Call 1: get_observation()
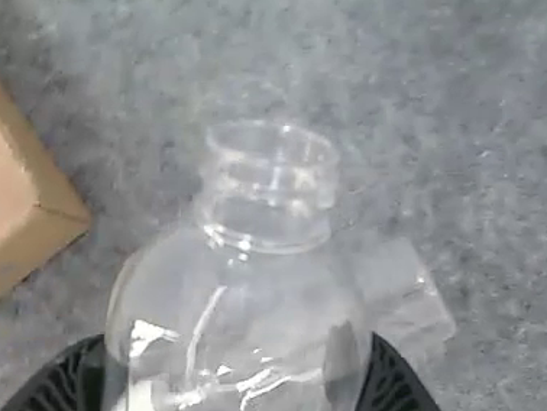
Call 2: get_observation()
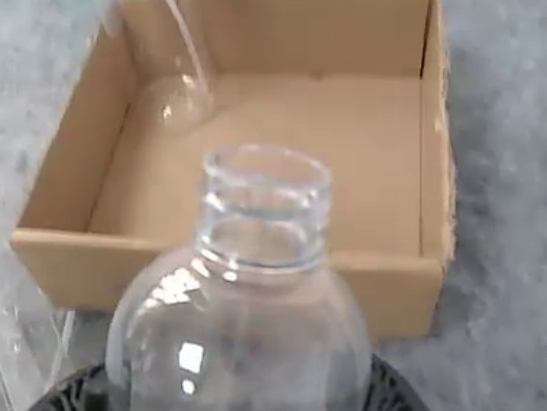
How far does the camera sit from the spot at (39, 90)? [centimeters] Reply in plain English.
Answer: I'd say 34.8 centimetres.
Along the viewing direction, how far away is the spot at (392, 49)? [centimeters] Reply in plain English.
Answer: The spot at (392, 49) sits about 33.0 centimetres away.
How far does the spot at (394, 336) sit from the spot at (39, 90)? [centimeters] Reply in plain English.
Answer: roughly 22.7 centimetres
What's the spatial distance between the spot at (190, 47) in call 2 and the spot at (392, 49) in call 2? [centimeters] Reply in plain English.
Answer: Roughly 10.0 centimetres in a straight line.
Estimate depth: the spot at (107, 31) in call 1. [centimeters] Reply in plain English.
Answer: I'd estimate 31.1 centimetres.
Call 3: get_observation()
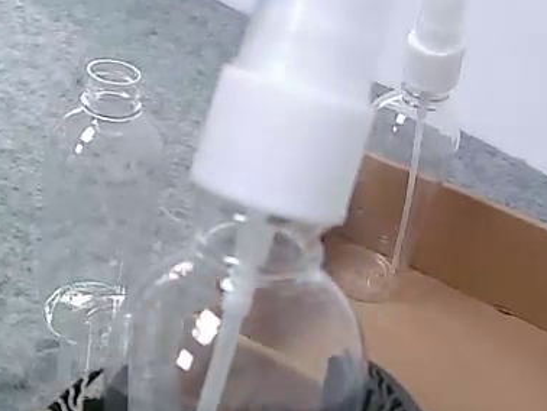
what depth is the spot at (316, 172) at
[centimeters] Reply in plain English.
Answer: Looks like 8.5 centimetres.
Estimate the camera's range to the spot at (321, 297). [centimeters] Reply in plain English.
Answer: Close to 10.0 centimetres.
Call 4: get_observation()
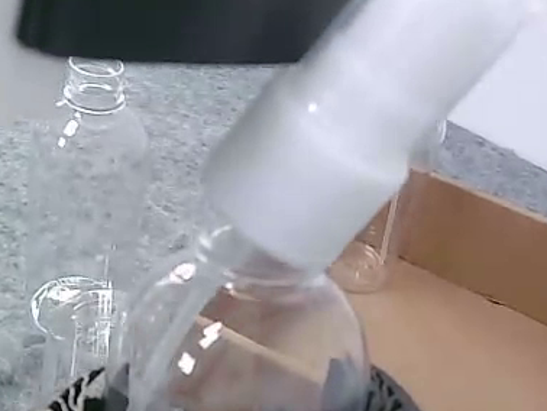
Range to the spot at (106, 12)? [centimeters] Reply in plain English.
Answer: 7.0 centimetres.
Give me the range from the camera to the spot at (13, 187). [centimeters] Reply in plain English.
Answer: Approximately 32.4 centimetres.
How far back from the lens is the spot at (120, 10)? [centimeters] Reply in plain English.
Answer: It's 7.0 centimetres away.
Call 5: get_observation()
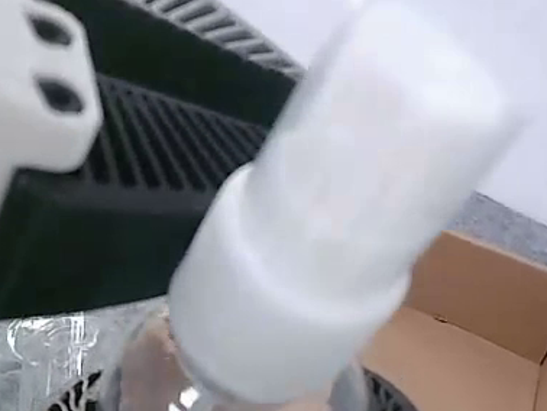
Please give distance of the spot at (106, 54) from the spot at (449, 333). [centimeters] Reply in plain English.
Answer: Just about 30.5 centimetres.
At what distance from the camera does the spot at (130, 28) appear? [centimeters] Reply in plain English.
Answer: It's about 11.6 centimetres away.
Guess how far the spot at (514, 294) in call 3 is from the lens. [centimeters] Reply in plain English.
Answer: 36.2 centimetres from the camera.
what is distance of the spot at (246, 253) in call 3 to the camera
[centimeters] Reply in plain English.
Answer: The spot at (246, 253) in call 3 sits about 9.1 centimetres away.
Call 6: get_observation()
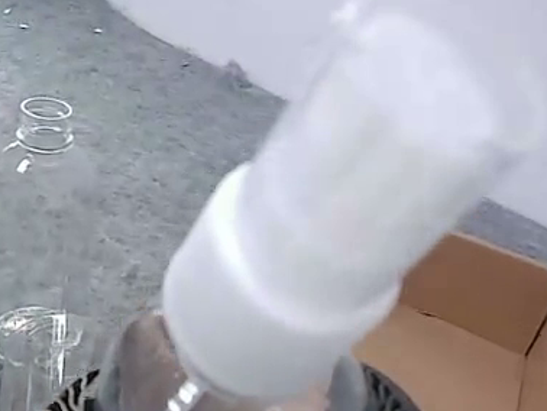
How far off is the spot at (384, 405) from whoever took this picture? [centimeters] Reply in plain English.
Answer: Around 10.6 centimetres.
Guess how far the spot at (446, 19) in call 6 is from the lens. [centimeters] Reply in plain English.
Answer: Approximately 52.3 centimetres.
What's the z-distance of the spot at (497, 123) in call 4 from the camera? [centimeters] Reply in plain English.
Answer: The depth is 53.2 centimetres.
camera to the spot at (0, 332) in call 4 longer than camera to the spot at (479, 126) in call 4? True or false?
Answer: False
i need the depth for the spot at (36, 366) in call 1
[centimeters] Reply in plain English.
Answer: It's roughly 29.8 centimetres from the lens.
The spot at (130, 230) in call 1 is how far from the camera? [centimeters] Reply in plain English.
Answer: Estimated at 29.7 centimetres.
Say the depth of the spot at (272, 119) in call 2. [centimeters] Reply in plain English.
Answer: It's about 33.3 centimetres away.
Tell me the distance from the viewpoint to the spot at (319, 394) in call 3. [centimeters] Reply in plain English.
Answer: About 9.8 centimetres.
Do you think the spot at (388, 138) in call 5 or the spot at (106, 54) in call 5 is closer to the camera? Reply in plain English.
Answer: Pretty sure it's the spot at (388, 138) in call 5.
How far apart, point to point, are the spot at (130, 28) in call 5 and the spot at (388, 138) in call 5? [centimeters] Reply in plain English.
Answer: They're about 6.9 centimetres apart.
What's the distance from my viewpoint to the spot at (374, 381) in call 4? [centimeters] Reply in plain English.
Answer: 11.4 centimetres, roughly.
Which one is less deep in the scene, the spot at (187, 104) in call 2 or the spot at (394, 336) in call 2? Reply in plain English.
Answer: Closer: the spot at (394, 336) in call 2
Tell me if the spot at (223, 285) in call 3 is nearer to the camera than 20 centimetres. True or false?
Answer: True
